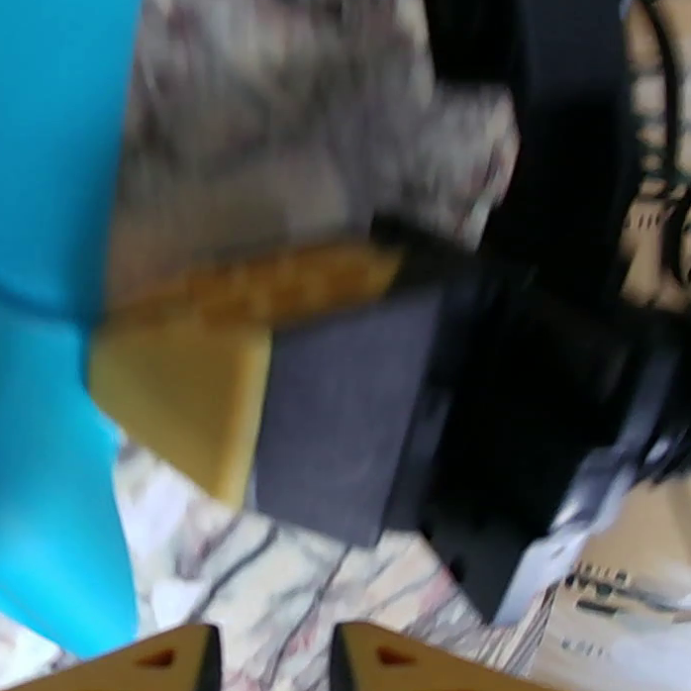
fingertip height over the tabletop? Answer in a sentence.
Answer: I'd estimate 2.5 inches.
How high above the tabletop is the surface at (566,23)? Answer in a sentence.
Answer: It's 3.3 inches up.
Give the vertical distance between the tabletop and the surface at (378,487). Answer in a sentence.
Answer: Its height is 2.3 inches.
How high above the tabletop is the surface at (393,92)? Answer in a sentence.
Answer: It's 0.0 inches up.
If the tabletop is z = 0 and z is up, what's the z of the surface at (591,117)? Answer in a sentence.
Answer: Its height is 3.4 inches.
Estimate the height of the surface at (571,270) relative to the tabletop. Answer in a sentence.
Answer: It's 3.2 inches up.
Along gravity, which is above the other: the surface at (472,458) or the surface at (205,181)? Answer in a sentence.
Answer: It's the surface at (472,458).
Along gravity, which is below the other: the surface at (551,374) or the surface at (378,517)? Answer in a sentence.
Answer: It's the surface at (378,517).
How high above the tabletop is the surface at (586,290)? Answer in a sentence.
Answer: It's 3.4 inches up.
